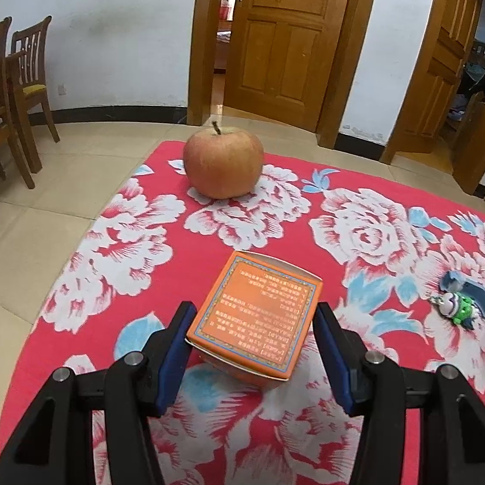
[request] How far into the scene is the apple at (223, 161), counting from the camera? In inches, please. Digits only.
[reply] 7.8
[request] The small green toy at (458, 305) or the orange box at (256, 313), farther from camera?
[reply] small green toy
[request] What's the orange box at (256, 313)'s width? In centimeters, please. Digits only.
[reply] 4.3
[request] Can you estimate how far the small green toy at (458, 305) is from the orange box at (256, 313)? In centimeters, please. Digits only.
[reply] 17.6
